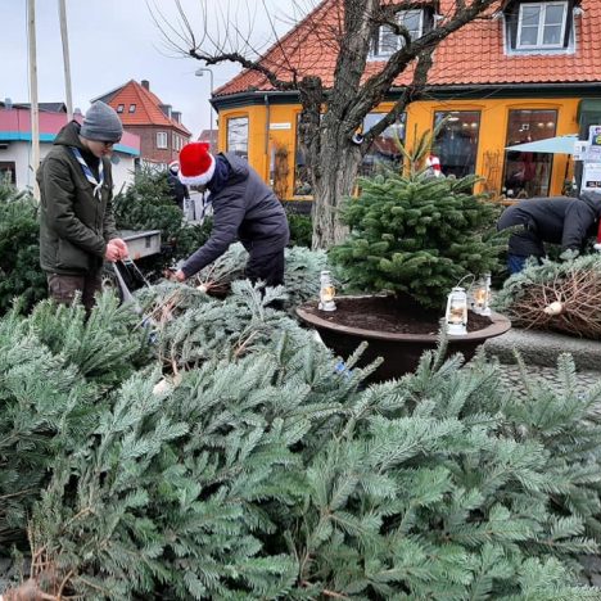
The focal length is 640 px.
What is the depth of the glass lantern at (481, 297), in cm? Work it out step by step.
Edges: (485, 273), (485, 316)
Actual span ≈ 28.9 cm
Span in the image = 316 - 273 = 43 px
Depth = focal length × actual span / span in the image = 640 × 28.9 / 43 = 430.1 cm
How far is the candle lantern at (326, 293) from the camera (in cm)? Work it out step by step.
Edges: (327, 270), (326, 311)
Actual span ≈ 28.8 cm
Span in the image = √((327 - 326)² + (311 - 270)²) = 41 px
Depth = focal length × actual span / span in the image = 640 × 28.8 / 41 = 449.6 cm
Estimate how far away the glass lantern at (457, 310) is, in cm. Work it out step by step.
Edges: (456, 286), (456, 335)
Actual span ≈ 29.3 cm
Span in the image = 335 - 286 = 49 px
Depth = focal length × actual span / span in the image = 640 × 29.3 / 49 = 382.7 cm
